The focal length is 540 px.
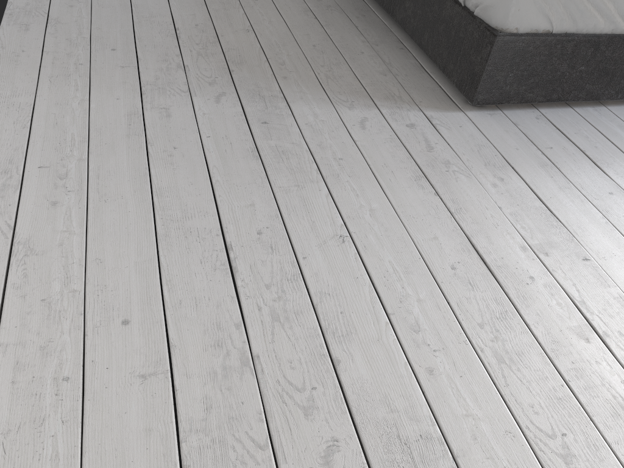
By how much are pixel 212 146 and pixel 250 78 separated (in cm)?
50

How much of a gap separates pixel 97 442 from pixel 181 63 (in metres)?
1.57

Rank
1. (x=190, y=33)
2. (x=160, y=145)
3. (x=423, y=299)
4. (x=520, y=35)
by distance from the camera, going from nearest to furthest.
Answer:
(x=423, y=299)
(x=160, y=145)
(x=520, y=35)
(x=190, y=33)

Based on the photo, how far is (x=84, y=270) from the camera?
1.32 meters

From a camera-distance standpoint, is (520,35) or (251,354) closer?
(251,354)

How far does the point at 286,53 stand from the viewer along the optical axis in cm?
233

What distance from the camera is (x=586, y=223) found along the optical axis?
1.70 m

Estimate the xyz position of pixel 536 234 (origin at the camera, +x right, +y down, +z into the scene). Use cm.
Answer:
(68, 1, 163)

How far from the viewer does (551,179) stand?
1.86 metres

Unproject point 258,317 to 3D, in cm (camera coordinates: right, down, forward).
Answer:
(-13, 20, 127)

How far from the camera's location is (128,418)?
1055 mm

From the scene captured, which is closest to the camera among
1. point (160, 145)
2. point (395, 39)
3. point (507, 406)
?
point (507, 406)

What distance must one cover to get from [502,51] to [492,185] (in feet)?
1.79

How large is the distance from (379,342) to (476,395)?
241 millimetres

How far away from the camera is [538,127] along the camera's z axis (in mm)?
2132

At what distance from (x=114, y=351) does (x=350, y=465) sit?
55 cm

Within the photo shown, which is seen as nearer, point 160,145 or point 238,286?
point 238,286

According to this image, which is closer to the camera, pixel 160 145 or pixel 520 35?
pixel 160 145

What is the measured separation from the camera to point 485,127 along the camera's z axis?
2075mm

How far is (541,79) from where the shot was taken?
2.12 metres

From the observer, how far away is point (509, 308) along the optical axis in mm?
1395

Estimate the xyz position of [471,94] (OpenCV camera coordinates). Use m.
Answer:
(0.62, -0.54, 2.11)

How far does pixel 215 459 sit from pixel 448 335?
0.61 metres
